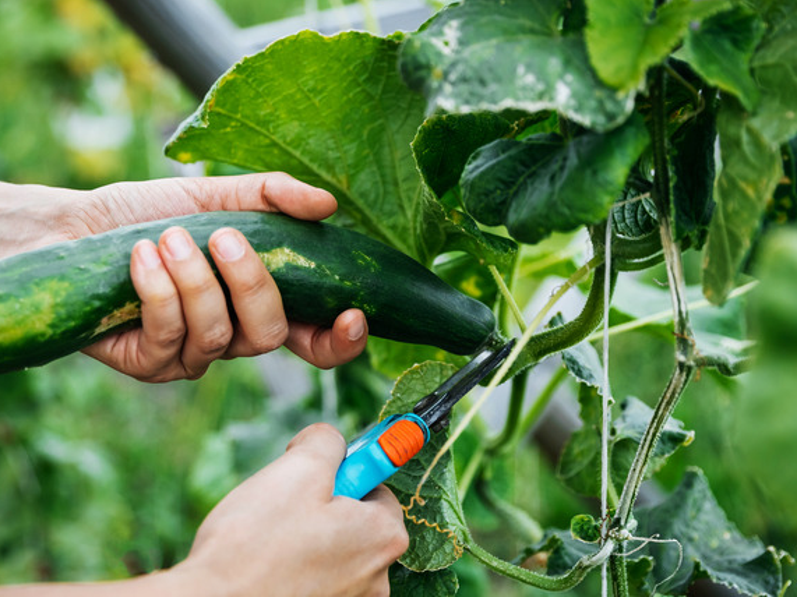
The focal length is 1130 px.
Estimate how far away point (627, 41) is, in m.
0.43
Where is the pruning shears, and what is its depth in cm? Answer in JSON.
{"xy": [409, 428], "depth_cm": 52.2}
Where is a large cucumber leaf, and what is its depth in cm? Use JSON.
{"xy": [328, 134], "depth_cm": 59.2}
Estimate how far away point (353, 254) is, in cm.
55.6
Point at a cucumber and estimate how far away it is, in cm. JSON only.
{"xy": [106, 301], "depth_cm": 52.3}
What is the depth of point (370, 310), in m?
0.56
